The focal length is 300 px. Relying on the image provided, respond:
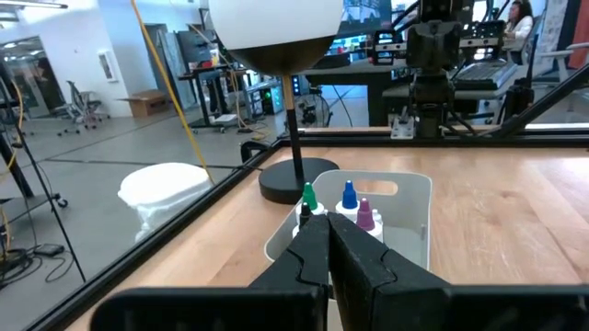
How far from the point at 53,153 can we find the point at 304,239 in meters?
5.684

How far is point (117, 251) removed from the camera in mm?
1894

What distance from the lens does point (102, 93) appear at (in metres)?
5.609

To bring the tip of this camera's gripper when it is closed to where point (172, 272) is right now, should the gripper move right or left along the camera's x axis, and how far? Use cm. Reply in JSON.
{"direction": "left", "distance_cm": 16.7}

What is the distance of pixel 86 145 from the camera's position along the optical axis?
4620 mm

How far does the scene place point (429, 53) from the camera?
432 millimetres

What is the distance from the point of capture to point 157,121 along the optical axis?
5341mm

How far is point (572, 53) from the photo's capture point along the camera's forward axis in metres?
2.853

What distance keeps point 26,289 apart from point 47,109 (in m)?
5.063

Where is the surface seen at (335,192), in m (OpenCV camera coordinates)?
(0.051, 0.032, 0.396)

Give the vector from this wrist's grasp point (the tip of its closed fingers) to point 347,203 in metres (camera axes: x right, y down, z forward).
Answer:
(0.036, 0.012, 0.160)

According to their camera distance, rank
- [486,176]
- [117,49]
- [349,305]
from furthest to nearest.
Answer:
[117,49] > [486,176] > [349,305]

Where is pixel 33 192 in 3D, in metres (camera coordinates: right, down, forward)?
(-2.594, 0.235, 2.906)

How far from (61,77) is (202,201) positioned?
6743 mm

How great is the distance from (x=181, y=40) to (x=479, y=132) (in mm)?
4877

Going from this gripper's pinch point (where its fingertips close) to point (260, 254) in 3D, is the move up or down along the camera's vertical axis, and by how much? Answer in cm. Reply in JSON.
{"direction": "down", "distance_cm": 9.2}

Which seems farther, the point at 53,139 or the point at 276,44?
the point at 53,139

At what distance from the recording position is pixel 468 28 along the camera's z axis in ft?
1.444

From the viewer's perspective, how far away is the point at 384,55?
1.589ft

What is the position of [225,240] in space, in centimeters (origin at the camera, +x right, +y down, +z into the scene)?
(-10.3, 10.3, 42.7)

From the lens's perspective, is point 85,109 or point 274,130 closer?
point 274,130

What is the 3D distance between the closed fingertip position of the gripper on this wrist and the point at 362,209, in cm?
13.6

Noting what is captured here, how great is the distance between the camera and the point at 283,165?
601mm

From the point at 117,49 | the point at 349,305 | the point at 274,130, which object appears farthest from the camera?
the point at 117,49

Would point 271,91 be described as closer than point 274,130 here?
No

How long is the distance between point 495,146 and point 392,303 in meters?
0.702

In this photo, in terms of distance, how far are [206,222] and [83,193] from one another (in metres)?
3.090
